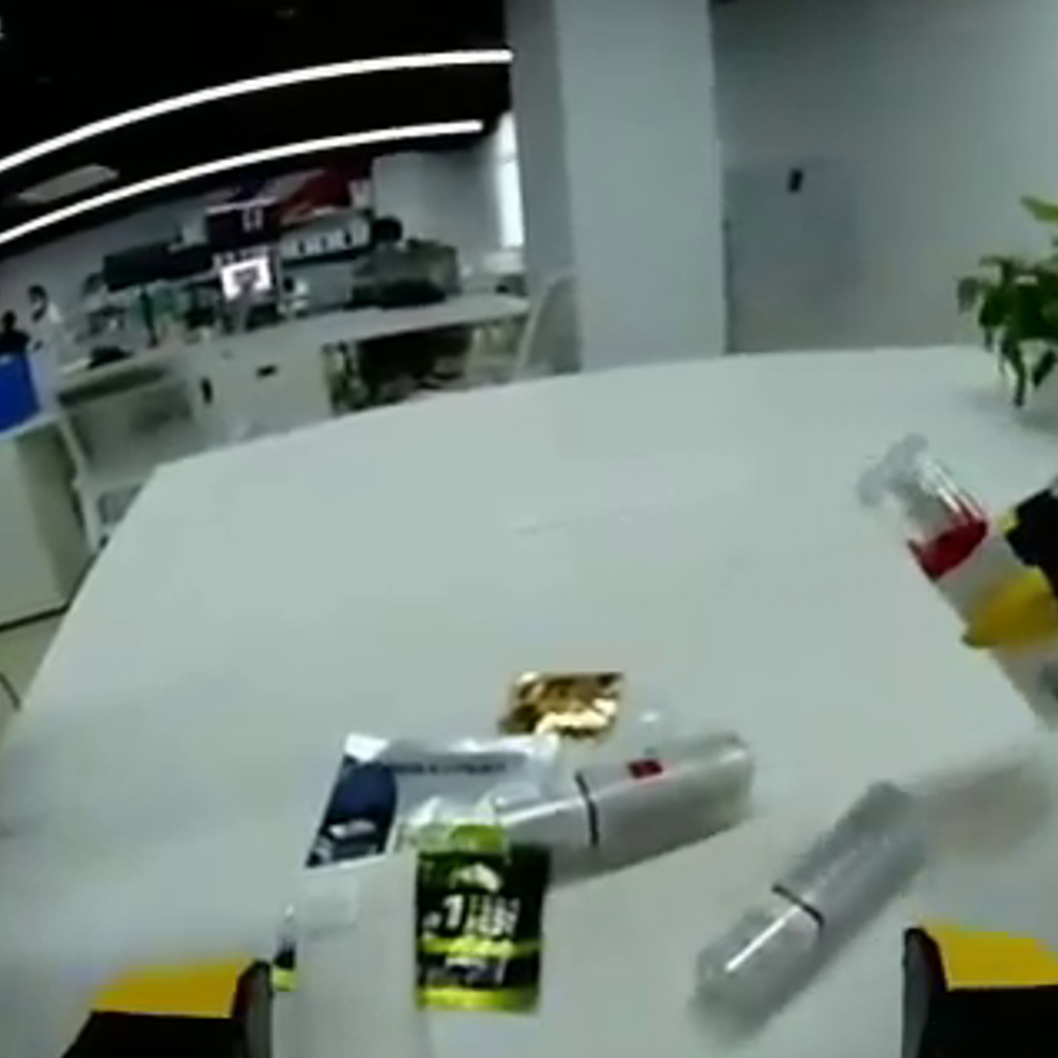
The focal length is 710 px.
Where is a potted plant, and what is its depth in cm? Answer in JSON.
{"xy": [1033, 304], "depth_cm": 79.9}
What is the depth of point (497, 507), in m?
0.68
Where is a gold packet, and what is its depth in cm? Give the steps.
Position in the image: (550, 703)
Edges: (507, 706), (617, 706)
Apparent size = 617 - 507 = 110 px
Actual size ≈ 6.4 cm
Depth = focal length · actual size / apparent size = 710 · 6.4 / 110 = 41.3 cm
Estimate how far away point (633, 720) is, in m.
0.39
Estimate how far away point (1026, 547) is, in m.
0.29
